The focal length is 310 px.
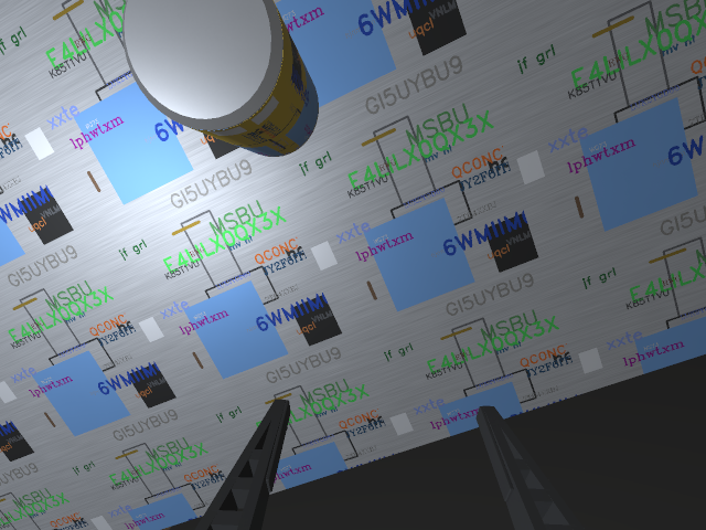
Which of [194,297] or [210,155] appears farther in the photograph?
[194,297]

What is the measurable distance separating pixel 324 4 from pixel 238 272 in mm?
218

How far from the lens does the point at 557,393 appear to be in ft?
0.929

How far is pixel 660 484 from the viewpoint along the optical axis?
342 mm

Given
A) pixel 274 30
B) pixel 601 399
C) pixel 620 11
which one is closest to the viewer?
pixel 274 30

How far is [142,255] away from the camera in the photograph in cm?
27.4

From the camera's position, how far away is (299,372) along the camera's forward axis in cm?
29.2

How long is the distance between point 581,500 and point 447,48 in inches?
19.47

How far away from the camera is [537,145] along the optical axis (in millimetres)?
238

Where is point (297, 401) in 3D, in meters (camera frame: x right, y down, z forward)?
(-0.054, 0.133, 0.299)

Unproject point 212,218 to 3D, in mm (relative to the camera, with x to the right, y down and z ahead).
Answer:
(-121, -40, 264)

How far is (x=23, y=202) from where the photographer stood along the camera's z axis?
269 mm

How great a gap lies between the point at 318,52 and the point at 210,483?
0.422 m

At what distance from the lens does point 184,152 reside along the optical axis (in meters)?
0.253

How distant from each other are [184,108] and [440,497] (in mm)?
528

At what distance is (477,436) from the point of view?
0.495 meters

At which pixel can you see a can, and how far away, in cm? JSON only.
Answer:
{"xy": [223, 71], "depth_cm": 13.7}
